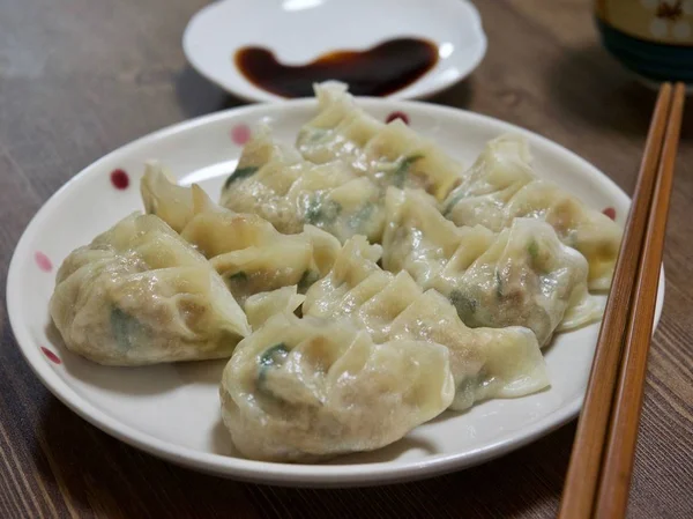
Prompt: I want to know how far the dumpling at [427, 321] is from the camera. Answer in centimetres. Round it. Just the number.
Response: 36

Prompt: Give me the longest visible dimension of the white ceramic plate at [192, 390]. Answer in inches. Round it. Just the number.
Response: 8

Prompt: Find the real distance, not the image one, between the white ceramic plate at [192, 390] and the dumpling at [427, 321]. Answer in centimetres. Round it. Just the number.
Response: 8

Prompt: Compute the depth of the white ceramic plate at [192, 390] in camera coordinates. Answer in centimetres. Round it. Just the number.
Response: 36

